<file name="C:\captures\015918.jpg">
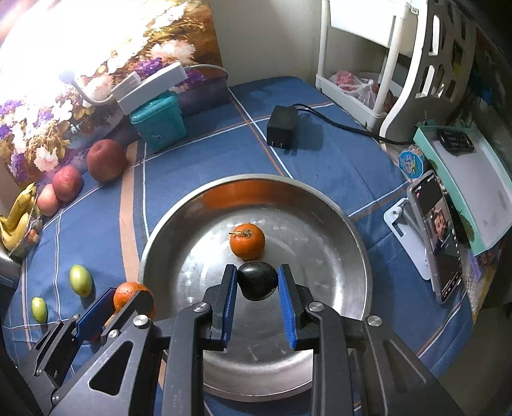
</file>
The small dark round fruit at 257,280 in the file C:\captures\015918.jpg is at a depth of 116 mm.
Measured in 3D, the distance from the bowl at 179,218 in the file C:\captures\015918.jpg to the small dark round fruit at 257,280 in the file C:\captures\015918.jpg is 132 mm.
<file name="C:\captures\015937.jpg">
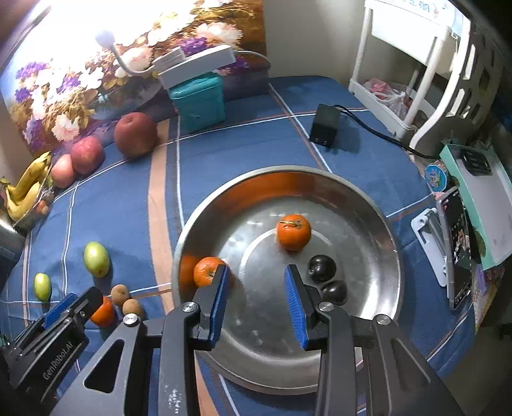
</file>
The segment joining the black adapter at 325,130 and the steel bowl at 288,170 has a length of 99 mm.
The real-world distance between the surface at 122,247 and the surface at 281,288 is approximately 204 mm.
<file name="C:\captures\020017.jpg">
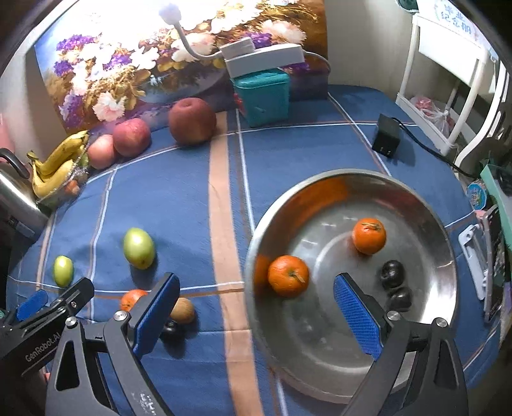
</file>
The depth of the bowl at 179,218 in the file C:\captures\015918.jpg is 209 mm.
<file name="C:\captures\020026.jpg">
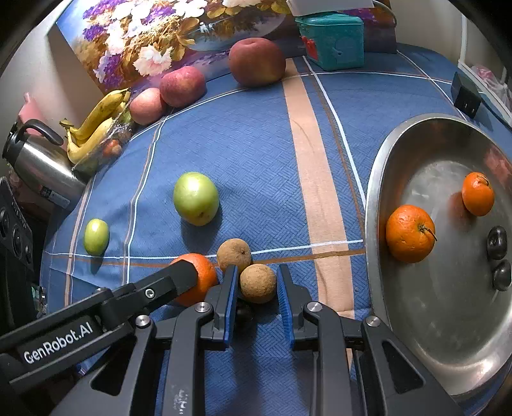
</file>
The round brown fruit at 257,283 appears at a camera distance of 114 mm.
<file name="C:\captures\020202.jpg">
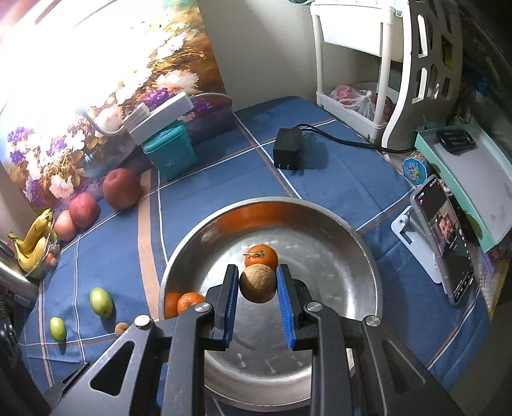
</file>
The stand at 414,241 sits 199 mm from the camera.
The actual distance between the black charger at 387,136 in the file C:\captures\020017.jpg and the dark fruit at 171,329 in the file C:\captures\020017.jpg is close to 354 mm.
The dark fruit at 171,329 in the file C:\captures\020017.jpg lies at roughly 151 mm from the camera.
